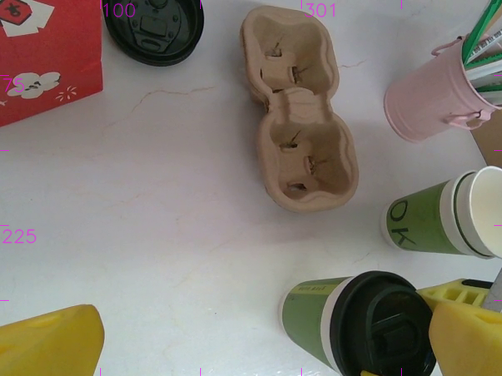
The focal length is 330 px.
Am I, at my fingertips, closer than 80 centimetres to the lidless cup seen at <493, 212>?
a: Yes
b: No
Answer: a
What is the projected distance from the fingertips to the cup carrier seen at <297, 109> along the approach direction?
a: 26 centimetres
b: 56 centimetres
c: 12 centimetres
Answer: a
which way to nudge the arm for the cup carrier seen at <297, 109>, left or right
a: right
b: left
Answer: a
